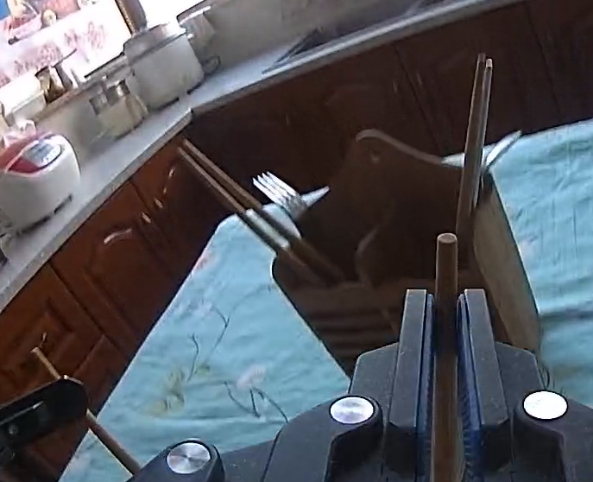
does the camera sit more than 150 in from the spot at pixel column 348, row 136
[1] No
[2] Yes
[1]
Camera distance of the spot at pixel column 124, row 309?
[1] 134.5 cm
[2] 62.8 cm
[1]
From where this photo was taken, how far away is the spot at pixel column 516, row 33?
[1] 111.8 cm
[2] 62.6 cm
[1]
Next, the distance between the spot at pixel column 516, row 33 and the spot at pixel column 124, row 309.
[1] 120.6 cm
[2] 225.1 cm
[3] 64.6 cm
[1]
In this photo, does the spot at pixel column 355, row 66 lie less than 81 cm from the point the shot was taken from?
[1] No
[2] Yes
[1]
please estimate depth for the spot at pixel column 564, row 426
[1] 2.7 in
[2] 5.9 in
[1]
